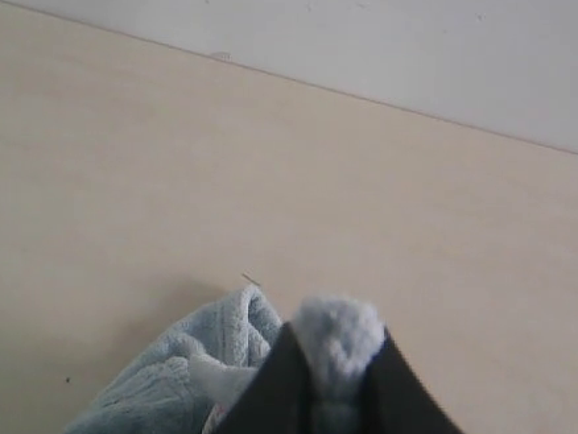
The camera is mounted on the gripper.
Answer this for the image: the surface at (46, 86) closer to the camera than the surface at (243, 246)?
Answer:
No
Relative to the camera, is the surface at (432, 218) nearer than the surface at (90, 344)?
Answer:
No
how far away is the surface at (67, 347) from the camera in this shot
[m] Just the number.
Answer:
0.483
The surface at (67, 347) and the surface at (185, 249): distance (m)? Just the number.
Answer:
0.113
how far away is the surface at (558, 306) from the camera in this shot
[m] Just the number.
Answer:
0.525
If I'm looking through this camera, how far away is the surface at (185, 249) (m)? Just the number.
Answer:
0.539
